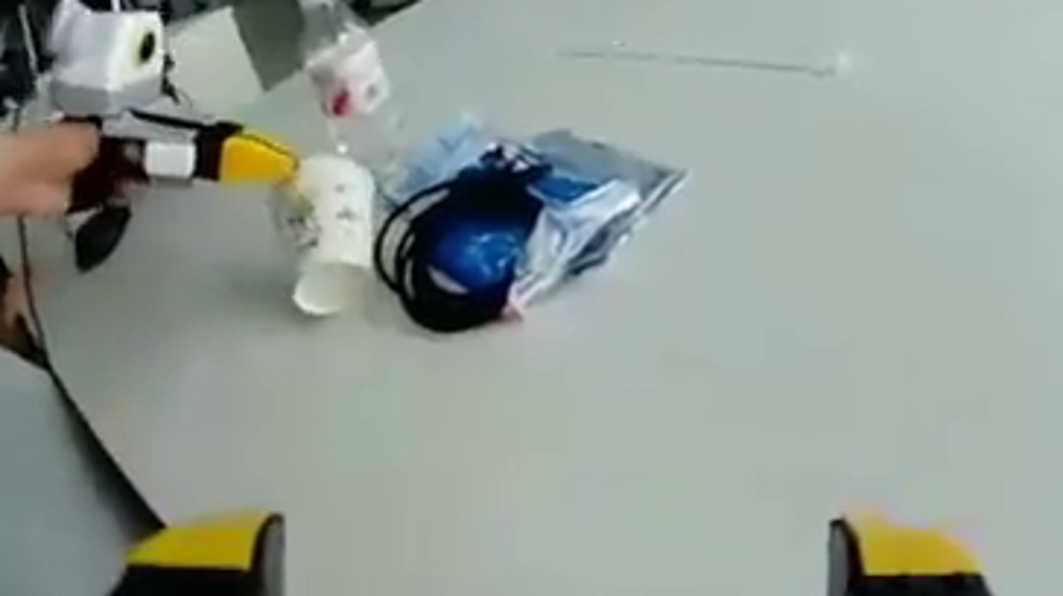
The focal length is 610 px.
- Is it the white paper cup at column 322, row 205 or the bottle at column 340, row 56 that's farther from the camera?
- the bottle
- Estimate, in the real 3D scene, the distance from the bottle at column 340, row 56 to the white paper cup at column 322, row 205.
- 14.8 centimetres
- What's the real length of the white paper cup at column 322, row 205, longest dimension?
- 10.1 centimetres
